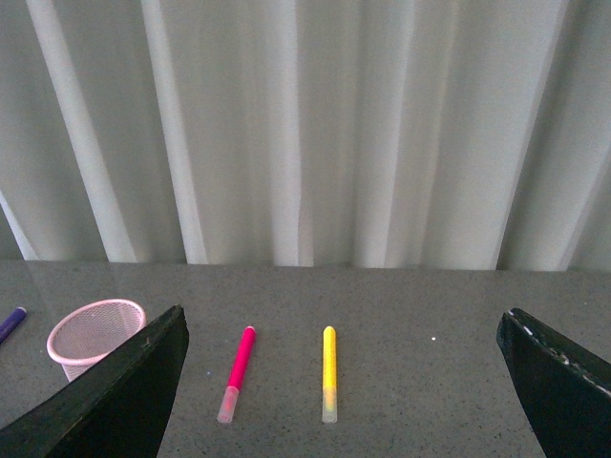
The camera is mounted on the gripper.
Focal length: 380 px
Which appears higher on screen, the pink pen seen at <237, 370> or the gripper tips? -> the gripper tips
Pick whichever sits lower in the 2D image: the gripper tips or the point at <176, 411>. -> the point at <176, 411>
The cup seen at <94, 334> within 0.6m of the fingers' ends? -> yes
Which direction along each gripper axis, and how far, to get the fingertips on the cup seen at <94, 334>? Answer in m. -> left: 0.232m, down: 0.222m and forward: 0.215m
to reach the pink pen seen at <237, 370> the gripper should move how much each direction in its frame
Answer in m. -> left: 0.089m, down: 0.289m and forward: 0.226m
